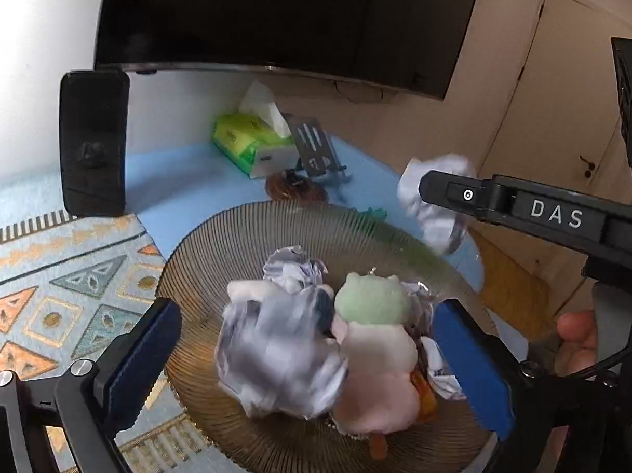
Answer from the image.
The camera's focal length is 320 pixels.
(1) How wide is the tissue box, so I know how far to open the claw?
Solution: around 0.078 m
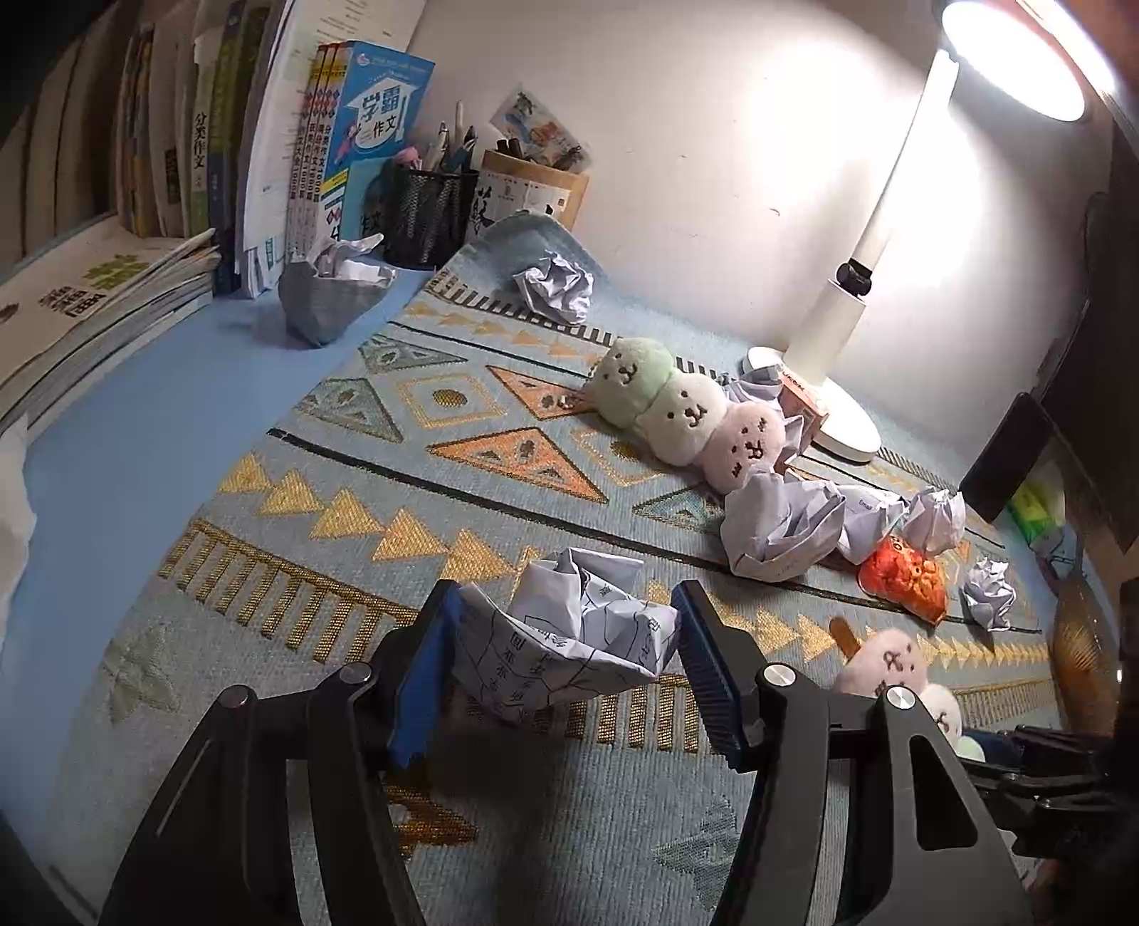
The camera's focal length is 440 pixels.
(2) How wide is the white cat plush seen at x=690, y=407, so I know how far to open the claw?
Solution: around 0.034 m
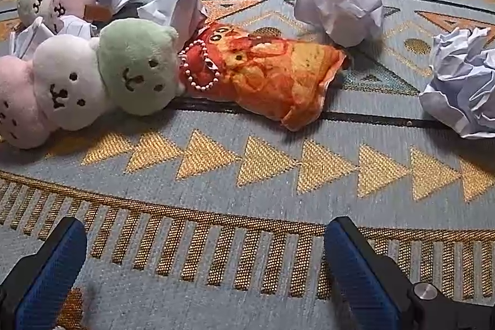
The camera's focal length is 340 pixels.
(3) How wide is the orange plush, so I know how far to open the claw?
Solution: around 0.038 m
